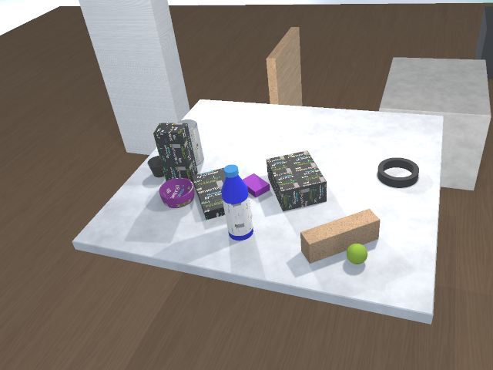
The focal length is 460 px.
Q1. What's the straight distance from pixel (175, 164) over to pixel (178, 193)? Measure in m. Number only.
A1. 0.076

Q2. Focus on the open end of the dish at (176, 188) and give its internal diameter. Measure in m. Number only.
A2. 0.082

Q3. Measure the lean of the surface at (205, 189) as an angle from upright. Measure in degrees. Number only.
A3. 90

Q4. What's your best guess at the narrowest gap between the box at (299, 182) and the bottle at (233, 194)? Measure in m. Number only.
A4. 0.089

